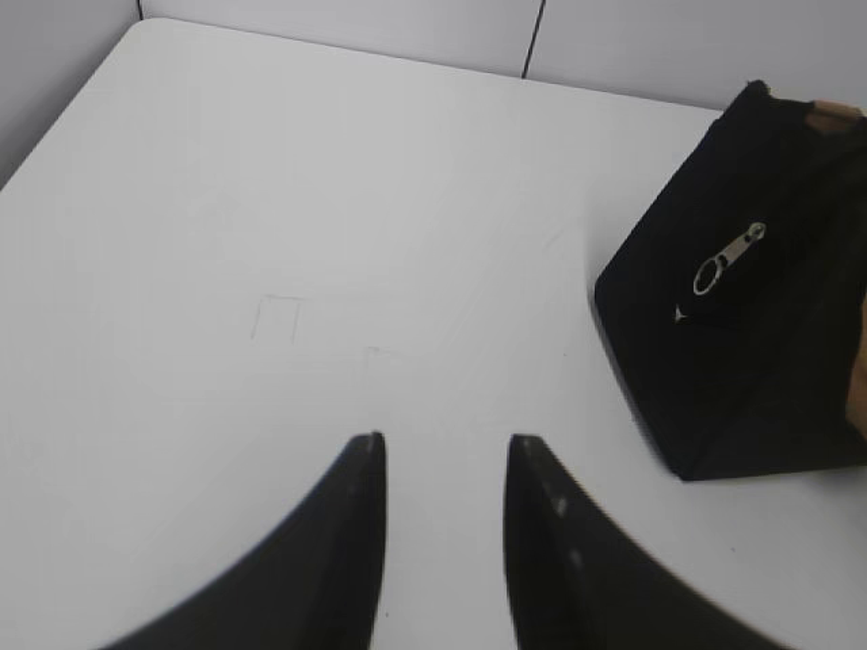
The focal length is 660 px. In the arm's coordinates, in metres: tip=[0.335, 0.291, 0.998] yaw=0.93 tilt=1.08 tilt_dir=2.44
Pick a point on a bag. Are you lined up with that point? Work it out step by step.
Bag: pixel (729, 297)
Where the gripper would land if lowered straight down: below the image
Offset right in the image ≈ 0.170 m
Offset up in the image ≈ 0.187 m
Image right, in the arm's axes = (cos(yaw), sin(yaw)) = (cos(0.93), sin(0.93)) = (0.598, 0.802)
Image up, in the arm's axes = (-sin(yaw), cos(yaw)) = (-0.802, 0.598)
Move = offset right × image right + offset up × image up = 0.170 × (0.598, 0.802) + 0.187 × (-0.802, 0.598) = (-0.048, 0.248) m
Target = tip + move = (0.335, 0.291) + (-0.048, 0.248) = (0.287, 0.539) m
Length of the move = √((-0.048)² + 0.248²) = 0.253 m
Lined up (within 0.02 m)? 0.253 ≥ 0.02, so no
